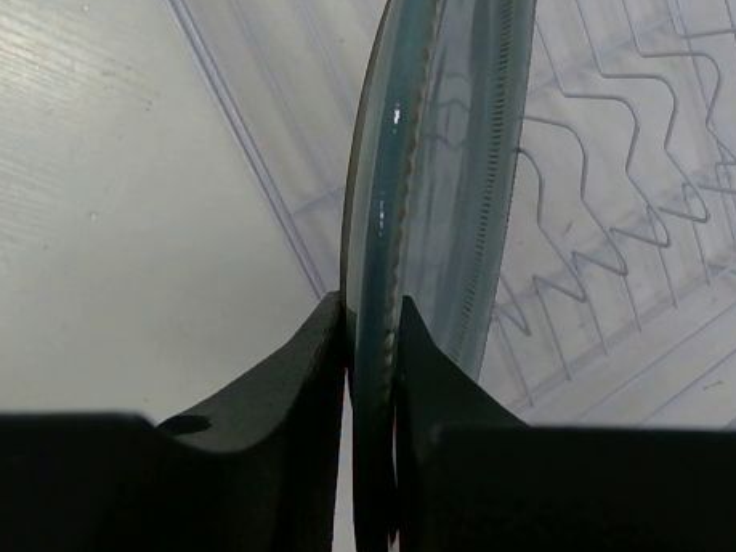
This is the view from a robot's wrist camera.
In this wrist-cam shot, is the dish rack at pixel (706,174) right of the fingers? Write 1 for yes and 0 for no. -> 1
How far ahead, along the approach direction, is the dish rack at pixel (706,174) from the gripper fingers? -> 218 mm from the fingertips.
